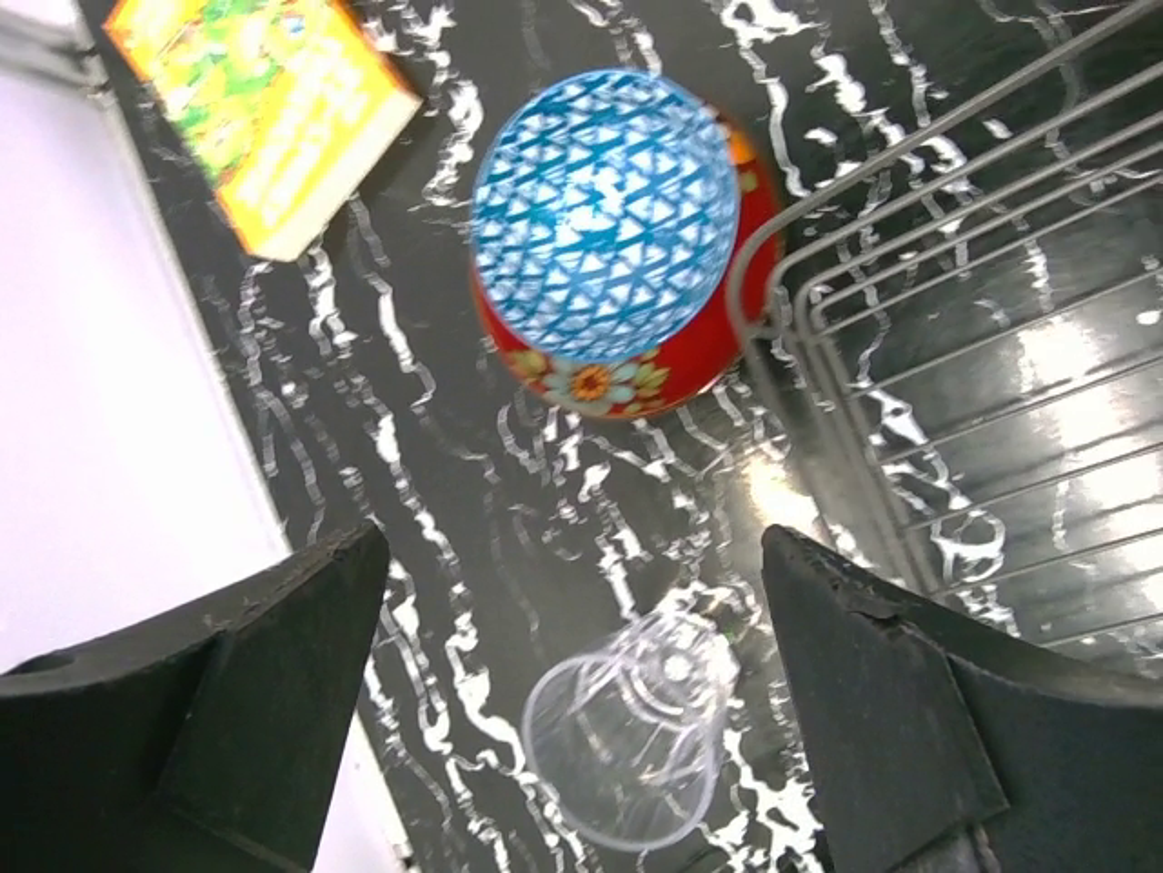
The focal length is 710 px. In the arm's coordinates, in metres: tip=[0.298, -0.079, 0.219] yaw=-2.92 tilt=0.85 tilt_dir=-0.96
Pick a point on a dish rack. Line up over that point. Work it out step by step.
Dish rack: pixel (862, 280)
Going straight down, the gripper lands at: (754, 445)
Offset right in the image ≈ 0.045 m
Offset up in the image ≈ 0.076 m
Image right, in the arm's axes = (cos(yaw), sin(yaw)) = (cos(-2.92), sin(-2.92)) = (-0.976, -0.220)
Image up, in the arm's axes = (-sin(yaw), cos(yaw)) = (0.220, -0.976)
Move = offset right * image right + offset up * image up = 0.045 * (-0.976, -0.220) + 0.076 * (0.220, -0.976) = (-0.027, -0.084) m
Target = tip + move = (0.298, -0.079) + (-0.027, -0.084) = (0.271, -0.163) m
Distance to move = sqrt((-0.027)^2 + (-0.084)^2) = 0.088 m
Lined up already (within 0.02 m)? 0.088 >= 0.02, so no
